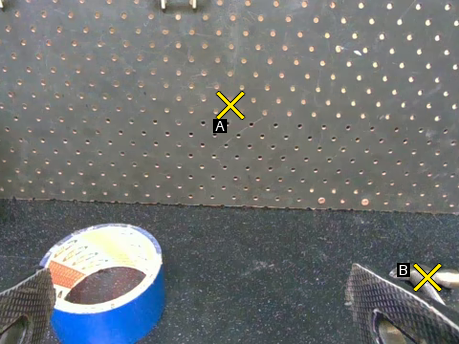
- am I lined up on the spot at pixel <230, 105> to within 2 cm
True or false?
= False.
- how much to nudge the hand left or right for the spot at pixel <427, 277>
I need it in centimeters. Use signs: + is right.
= 20.2
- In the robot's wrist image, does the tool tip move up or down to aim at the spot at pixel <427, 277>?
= down
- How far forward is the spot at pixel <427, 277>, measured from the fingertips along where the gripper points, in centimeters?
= 13.3
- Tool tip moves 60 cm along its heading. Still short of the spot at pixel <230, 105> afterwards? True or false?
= False.
